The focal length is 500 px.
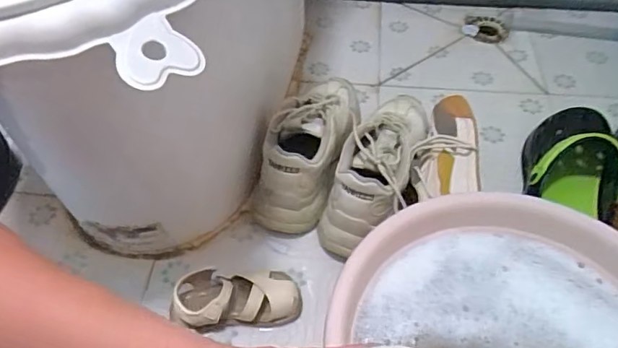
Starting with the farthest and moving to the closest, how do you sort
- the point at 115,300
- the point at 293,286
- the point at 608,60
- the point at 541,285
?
1. the point at 608,60
2. the point at 293,286
3. the point at 541,285
4. the point at 115,300

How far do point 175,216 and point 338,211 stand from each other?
8.57 inches

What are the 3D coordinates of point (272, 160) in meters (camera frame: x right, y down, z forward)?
(-0.048, -0.017, 0.650)

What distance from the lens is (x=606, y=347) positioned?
0.49 metres

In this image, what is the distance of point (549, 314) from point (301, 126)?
1.233 feet

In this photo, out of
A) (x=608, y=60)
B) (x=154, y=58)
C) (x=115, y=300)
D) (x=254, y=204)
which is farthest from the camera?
(x=608, y=60)

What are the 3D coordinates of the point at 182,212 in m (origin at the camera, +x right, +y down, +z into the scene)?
(-0.170, 0.052, 0.670)

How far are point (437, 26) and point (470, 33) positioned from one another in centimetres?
6.9

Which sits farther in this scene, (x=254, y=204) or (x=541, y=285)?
(x=254, y=204)

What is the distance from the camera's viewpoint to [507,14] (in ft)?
3.42

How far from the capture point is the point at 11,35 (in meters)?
0.32

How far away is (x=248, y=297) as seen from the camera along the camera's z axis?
0.61 meters

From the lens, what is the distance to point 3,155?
73.9 cm

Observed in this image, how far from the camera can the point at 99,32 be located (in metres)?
0.34

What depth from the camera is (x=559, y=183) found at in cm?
72.1

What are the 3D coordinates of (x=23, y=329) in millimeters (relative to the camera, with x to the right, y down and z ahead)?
(-165, 90, 289)

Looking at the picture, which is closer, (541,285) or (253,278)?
(541,285)

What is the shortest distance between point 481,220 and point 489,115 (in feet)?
1.15

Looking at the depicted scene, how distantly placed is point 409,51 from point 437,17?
141mm

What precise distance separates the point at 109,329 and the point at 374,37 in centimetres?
83.6

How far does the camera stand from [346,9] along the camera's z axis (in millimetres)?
1069

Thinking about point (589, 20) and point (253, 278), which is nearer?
point (253, 278)

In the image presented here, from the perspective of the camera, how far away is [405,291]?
0.53 meters
